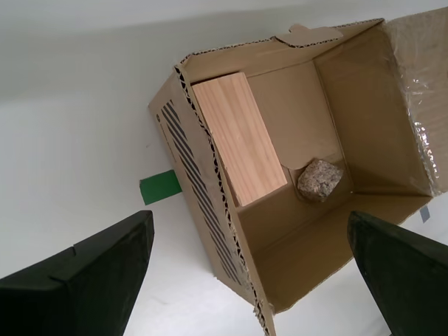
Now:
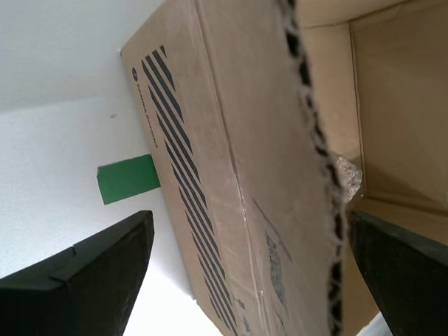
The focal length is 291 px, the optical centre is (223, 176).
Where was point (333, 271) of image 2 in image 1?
moved
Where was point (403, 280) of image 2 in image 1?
on the gripper
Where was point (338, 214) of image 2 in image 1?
moved
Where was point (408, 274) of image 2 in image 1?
on the gripper
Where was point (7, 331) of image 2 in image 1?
on the gripper
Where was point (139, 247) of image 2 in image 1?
on the gripper
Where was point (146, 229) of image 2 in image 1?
on the gripper
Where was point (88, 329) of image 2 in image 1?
on the gripper
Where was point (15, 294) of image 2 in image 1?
on the gripper
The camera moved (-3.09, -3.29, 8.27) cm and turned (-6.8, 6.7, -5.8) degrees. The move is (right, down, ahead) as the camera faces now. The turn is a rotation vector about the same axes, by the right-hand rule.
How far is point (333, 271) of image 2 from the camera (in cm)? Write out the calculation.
In image 1: it moved, so can't triangulate
Depth by eye ~ 3.9 cm
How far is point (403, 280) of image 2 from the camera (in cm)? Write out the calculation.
In image 1: it moves with the camera, so can't triangulate
Depth by eye ~ 7.8 cm
